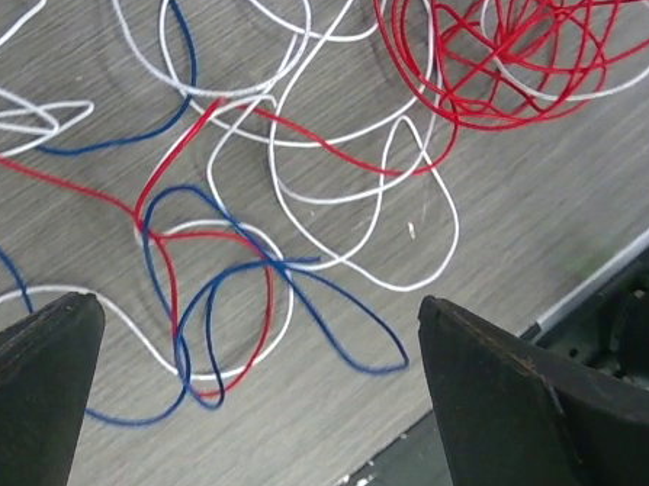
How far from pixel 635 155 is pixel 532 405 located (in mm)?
292

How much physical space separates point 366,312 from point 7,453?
0.669ft

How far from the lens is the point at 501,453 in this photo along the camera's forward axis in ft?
0.330

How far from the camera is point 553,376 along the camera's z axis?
0.092m

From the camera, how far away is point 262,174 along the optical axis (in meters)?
0.241

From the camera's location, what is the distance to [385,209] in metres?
0.271

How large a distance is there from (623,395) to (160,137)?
183mm

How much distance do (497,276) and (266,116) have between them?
0.160 meters

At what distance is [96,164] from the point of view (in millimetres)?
211

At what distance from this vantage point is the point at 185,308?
0.240 m

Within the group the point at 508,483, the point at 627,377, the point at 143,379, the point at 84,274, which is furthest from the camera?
the point at 627,377

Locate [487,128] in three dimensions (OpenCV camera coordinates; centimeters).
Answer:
(7.4, -5.3, 26.8)

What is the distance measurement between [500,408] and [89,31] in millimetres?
185

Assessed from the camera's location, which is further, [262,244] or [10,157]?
[262,244]

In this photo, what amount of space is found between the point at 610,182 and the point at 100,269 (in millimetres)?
274

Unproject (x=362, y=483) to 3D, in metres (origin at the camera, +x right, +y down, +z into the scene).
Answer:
(0.019, 0.127, 0.305)

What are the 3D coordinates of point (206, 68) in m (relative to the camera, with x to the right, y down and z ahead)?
(-0.046, -0.069, 0.220)

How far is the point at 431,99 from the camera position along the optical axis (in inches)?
10.54

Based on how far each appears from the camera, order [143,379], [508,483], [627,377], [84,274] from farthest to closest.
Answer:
[627,377] → [143,379] → [84,274] → [508,483]

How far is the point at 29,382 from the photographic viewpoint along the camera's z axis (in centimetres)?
9.9

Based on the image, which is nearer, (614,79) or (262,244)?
(262,244)

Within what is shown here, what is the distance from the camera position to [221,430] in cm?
26.2
